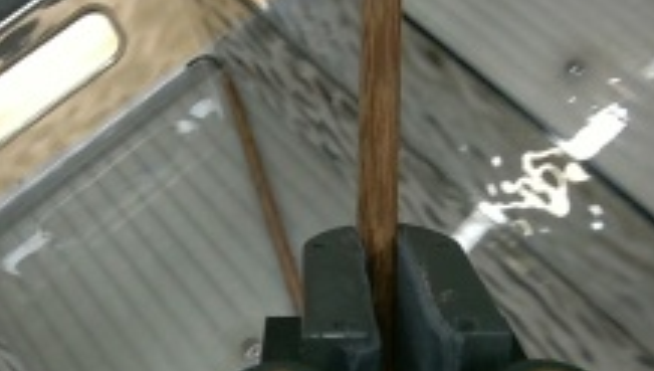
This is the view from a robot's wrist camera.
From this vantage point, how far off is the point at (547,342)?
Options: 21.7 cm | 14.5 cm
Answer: 21.7 cm
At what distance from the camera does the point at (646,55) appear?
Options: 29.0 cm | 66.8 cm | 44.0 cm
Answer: 29.0 cm
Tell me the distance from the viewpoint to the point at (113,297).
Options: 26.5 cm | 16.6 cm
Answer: 26.5 cm
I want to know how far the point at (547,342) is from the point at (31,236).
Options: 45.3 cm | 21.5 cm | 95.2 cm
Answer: 21.5 cm
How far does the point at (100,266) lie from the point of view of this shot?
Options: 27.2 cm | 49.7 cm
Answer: 27.2 cm
